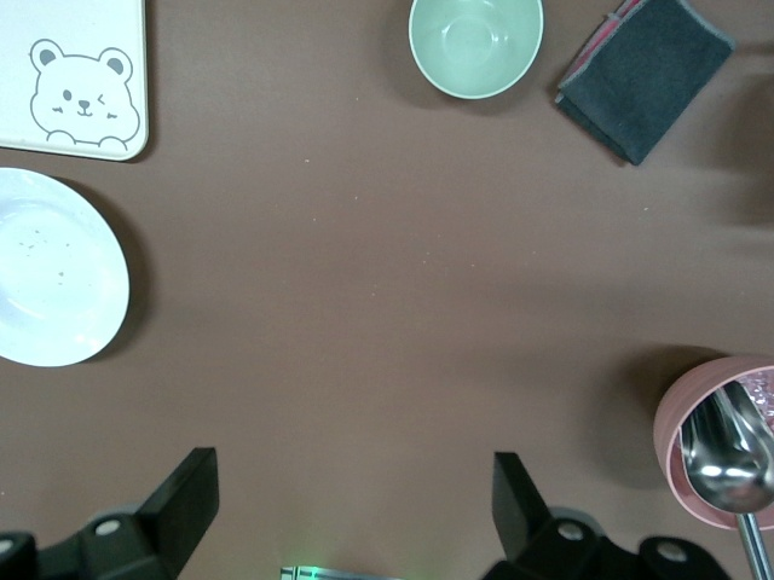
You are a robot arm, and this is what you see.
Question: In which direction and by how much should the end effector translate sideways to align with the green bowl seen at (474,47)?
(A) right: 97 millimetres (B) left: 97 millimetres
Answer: A

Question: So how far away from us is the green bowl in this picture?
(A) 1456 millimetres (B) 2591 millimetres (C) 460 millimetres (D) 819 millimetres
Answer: C

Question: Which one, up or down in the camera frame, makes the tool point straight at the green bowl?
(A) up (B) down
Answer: A

